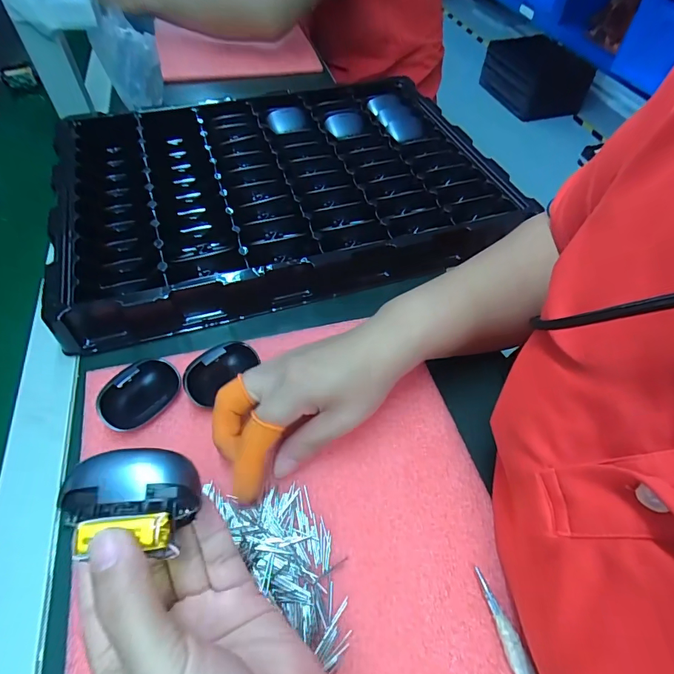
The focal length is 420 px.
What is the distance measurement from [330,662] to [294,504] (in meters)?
0.086

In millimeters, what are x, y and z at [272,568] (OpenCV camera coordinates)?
(-39, 138, 251)

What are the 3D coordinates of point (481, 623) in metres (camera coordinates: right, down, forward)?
(0.083, 0.165, 0.242)

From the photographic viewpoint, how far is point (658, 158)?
188 mm

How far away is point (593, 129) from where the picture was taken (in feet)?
7.537

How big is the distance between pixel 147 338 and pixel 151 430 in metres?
0.092

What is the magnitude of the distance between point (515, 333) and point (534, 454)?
13.8cm

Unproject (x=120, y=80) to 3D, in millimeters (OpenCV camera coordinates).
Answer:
(-287, -339, 555)

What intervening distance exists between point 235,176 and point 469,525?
0.402 metres

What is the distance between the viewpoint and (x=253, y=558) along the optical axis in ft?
0.830

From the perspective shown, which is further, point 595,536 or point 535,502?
point 535,502

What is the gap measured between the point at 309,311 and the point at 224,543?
0.234 m

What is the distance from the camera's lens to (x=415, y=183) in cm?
47.0

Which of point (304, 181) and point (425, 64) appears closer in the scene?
point (304, 181)

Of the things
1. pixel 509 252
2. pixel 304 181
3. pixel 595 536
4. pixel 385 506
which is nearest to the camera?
pixel 595 536

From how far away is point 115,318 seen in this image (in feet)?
1.149

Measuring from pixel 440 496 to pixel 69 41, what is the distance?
63.3 cm

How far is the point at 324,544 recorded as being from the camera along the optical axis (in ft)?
0.857

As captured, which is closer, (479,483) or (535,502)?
(535,502)

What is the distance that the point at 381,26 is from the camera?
858 millimetres

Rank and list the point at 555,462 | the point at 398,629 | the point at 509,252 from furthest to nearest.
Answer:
the point at 509,252
the point at 398,629
the point at 555,462

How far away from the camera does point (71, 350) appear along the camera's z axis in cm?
34.7

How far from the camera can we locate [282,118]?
1.789 ft
